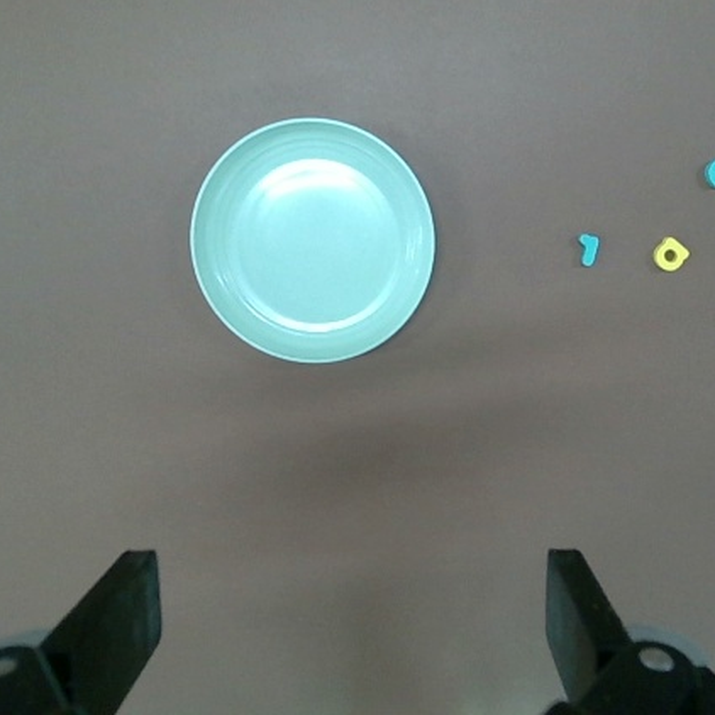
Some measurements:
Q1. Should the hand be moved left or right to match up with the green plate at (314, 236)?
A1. left

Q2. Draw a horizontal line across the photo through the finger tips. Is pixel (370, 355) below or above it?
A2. above

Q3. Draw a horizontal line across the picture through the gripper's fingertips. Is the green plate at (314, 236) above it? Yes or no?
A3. yes

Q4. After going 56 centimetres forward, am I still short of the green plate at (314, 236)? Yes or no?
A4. no

